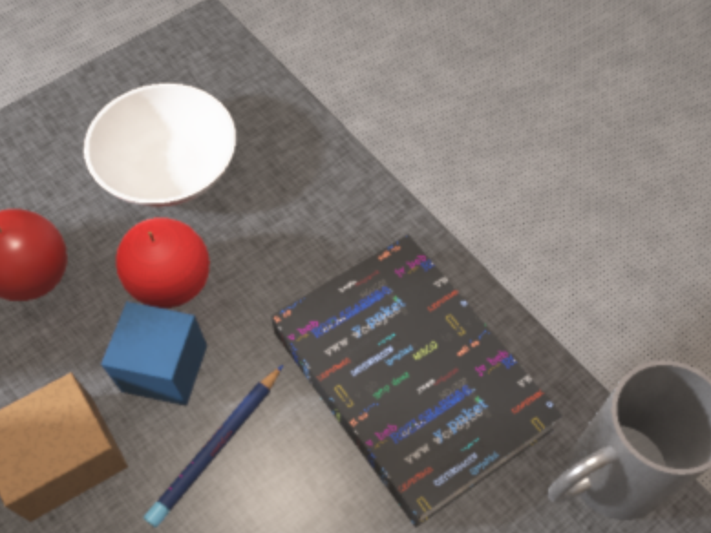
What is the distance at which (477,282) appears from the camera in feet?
2.126

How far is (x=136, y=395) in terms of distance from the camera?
59.9 centimetres

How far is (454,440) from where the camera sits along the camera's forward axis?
54.7 centimetres

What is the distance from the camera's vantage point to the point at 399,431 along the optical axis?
551 mm

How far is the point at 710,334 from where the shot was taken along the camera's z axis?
1.520 m

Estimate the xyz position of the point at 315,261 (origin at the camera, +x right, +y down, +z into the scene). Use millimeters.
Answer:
(-32, -2, 660)

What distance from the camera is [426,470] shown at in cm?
53.6

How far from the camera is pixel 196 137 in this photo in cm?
72.0

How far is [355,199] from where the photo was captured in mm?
691
